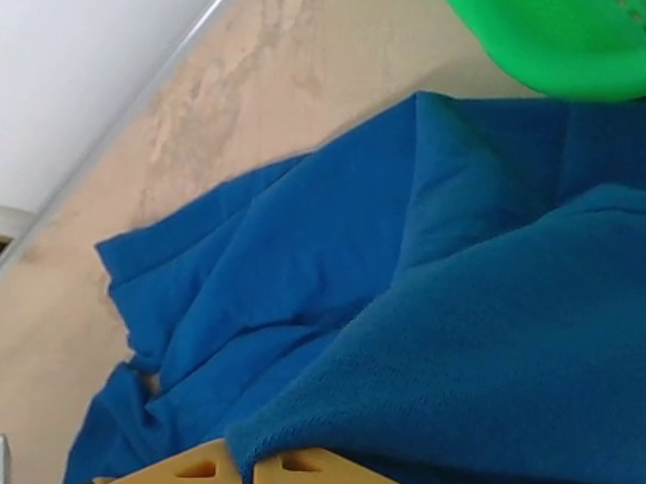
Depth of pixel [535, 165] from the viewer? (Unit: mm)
about 315 millimetres
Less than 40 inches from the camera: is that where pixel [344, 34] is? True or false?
true
